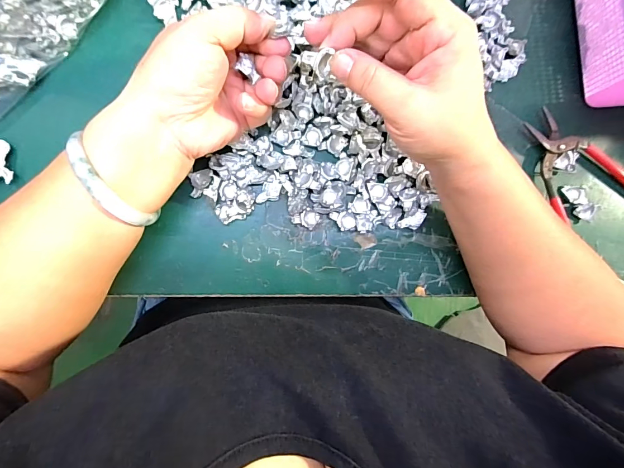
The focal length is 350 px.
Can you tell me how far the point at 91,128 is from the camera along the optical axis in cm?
20.1

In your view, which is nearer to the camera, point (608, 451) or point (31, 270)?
point (608, 451)

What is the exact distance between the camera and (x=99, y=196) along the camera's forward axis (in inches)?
7.88

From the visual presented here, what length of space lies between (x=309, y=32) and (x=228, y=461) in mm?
235

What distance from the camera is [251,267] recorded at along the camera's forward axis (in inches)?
11.37

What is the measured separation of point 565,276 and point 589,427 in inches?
3.85

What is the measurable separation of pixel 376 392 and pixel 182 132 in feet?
0.60

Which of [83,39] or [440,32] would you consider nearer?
[440,32]

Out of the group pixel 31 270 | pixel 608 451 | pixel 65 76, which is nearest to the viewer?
pixel 608 451

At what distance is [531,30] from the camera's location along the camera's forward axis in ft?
1.04

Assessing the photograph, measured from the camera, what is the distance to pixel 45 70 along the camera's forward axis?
261 millimetres

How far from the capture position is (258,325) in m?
0.22

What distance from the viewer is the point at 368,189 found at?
0.29 m

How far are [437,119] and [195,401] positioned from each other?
19.4 cm

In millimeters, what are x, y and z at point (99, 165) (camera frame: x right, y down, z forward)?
(-120, -39, 198)

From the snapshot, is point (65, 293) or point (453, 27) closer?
point (453, 27)

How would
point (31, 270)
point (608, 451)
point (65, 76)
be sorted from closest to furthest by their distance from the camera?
point (608, 451) < point (31, 270) < point (65, 76)

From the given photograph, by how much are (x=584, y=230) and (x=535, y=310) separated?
0.438 ft

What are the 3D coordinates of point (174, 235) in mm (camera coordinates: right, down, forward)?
(-109, 2, 280)

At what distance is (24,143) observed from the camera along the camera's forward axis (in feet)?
0.87

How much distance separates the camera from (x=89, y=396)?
175mm

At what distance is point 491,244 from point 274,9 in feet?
0.80

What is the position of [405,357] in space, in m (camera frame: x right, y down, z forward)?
(0.057, 0.075, 0.214)
